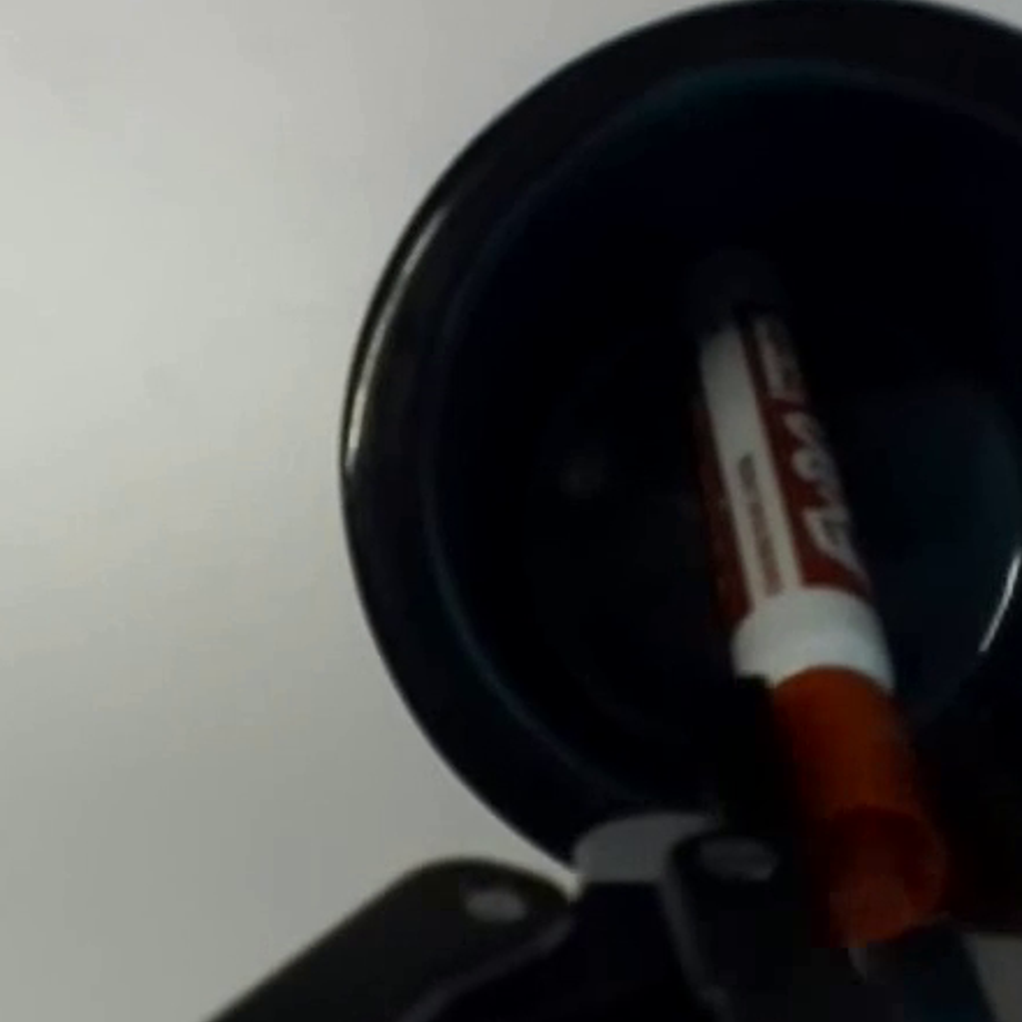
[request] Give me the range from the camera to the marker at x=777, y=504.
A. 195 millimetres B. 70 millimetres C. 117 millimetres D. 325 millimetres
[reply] A.
